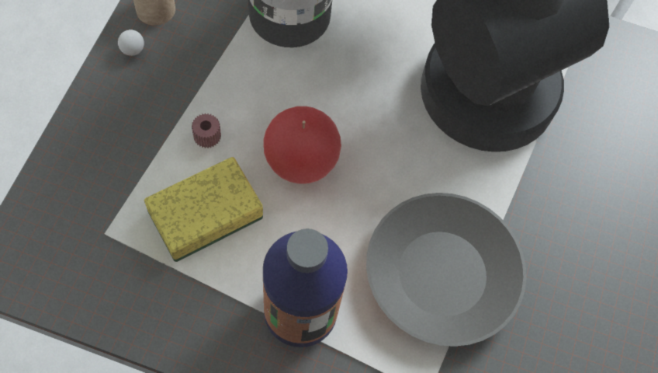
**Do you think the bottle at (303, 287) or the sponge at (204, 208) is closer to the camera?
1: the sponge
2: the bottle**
2

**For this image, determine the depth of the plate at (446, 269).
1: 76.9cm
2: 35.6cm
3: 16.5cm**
1

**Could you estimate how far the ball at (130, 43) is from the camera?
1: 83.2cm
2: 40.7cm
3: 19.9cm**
1

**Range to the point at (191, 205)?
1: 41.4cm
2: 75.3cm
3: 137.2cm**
2

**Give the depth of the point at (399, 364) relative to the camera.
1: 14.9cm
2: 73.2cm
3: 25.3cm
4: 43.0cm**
2

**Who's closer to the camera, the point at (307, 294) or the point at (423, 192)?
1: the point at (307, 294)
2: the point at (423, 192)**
1

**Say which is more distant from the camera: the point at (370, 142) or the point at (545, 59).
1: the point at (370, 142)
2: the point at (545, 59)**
1

